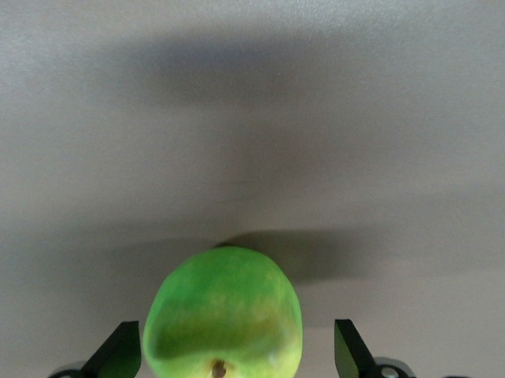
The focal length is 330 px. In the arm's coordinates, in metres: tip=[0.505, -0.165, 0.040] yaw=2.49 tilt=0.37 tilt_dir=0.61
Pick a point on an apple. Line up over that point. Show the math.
Apple: at (223, 328)
Where the gripper would land: (237, 326)
Error right in the image ≈ -0.003 m
Error up in the image ≈ 0.013 m
Image right, in the arm's axes = (cos(yaw), sin(yaw)) = (cos(2.49), sin(2.49)) = (-0.795, 0.606)
Image up, in the arm's axes = (-sin(yaw), cos(yaw)) = (-0.606, -0.795)
Move = error right * image right + error up * image up = -0.003 * (-0.795, 0.606) + 0.013 * (-0.606, -0.795) = (-0.005, -0.012) m
Target = tip + move = (0.505, -0.165) + (-0.005, -0.012) = (0.500, -0.177) m
Distance to move = sqrt((-0.005)^2 + (-0.012)^2) = 0.013 m
Lined up before moving (within 0.02 m)? 0.013 < 0.02, so yes
